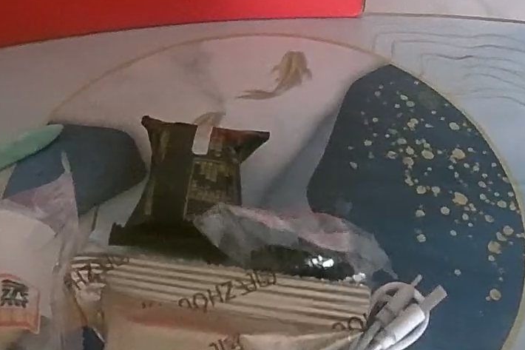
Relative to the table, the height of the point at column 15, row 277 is 55 millimetres.
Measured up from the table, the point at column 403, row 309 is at 19 millimetres.
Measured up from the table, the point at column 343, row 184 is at 0 millimetres.
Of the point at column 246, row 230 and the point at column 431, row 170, the point at column 246, row 230 is higher.
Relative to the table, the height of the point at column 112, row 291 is 57 millimetres.
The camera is 187 millimetres above the table.
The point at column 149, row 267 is 56 millimetres above the table.
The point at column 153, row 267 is 56 millimetres above the table.
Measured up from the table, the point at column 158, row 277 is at 56 millimetres.
